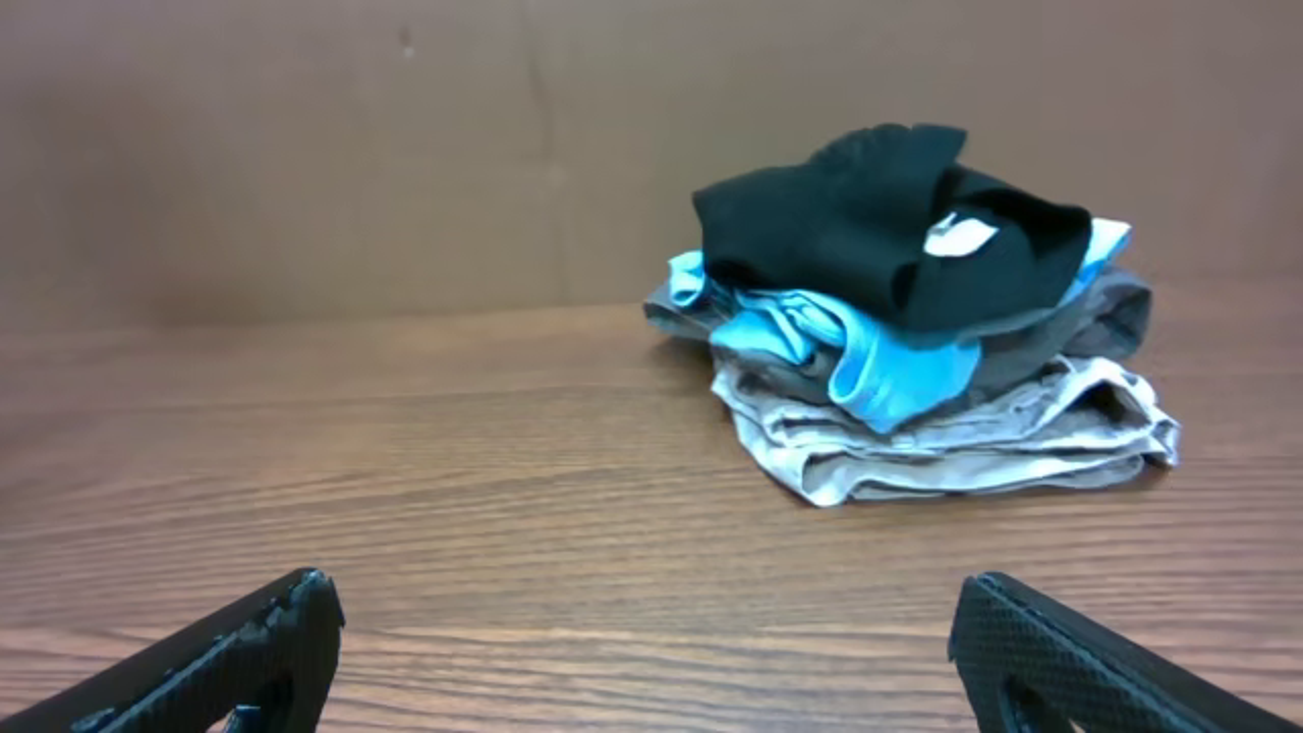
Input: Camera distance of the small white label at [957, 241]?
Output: Somewhere near 13.1 inches.
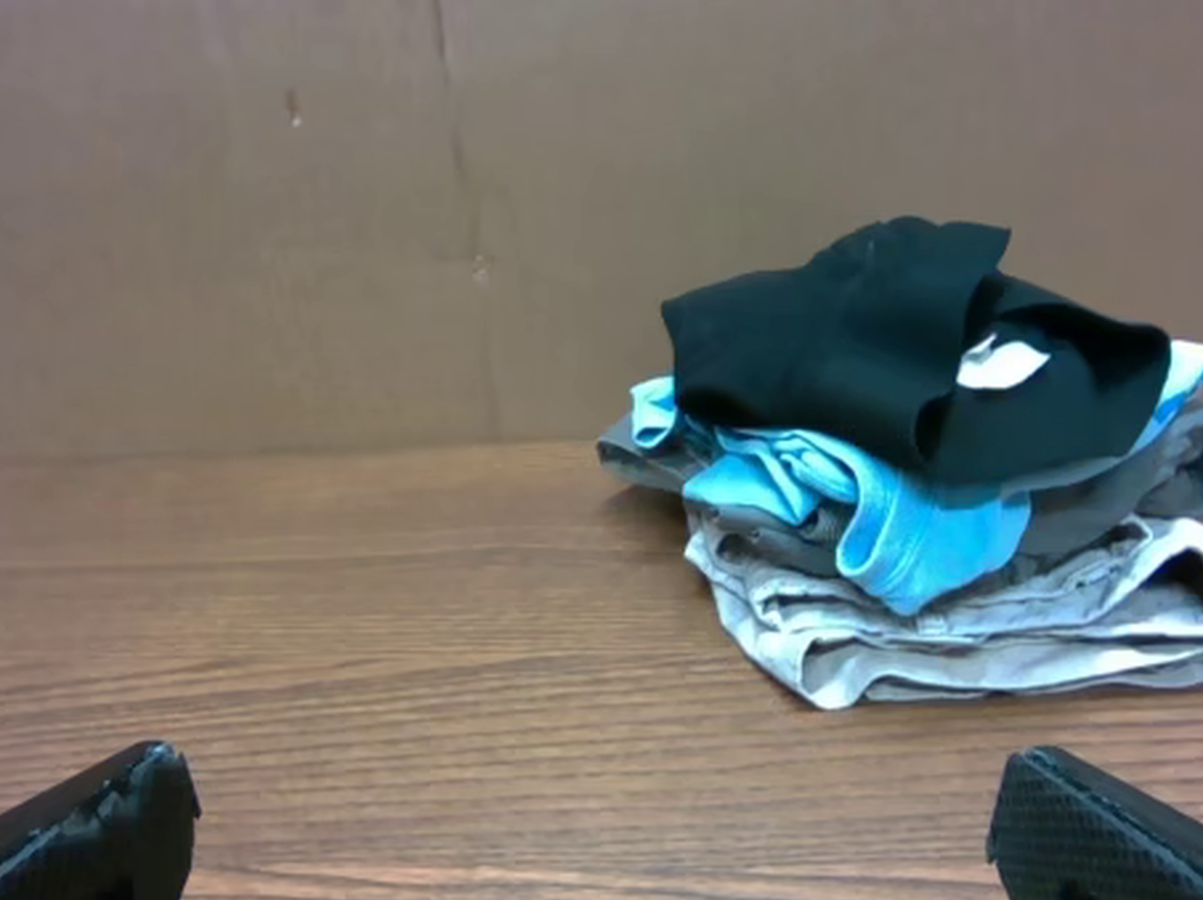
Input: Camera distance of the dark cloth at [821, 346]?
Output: Somewhere near 14.9 inches.
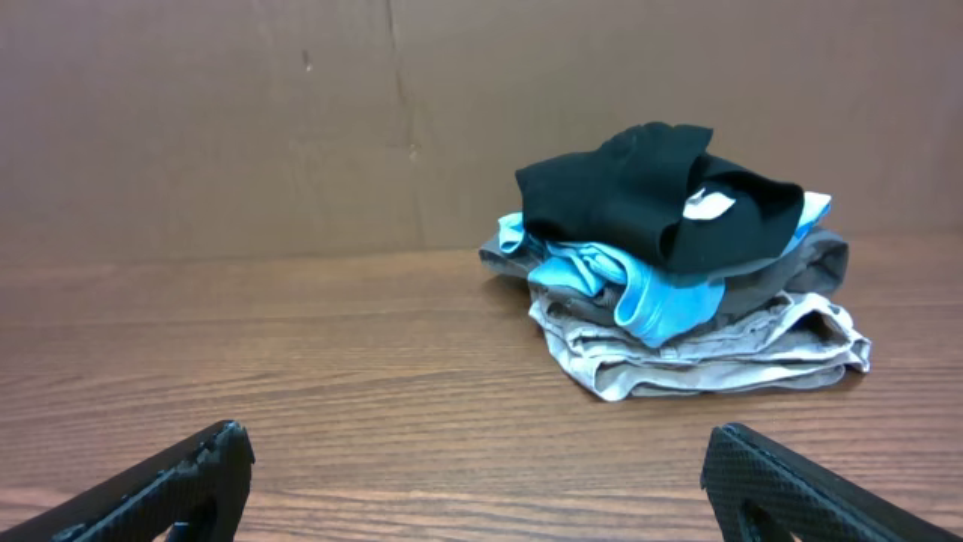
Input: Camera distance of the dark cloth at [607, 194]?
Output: Somewhere near 14.9 inches.
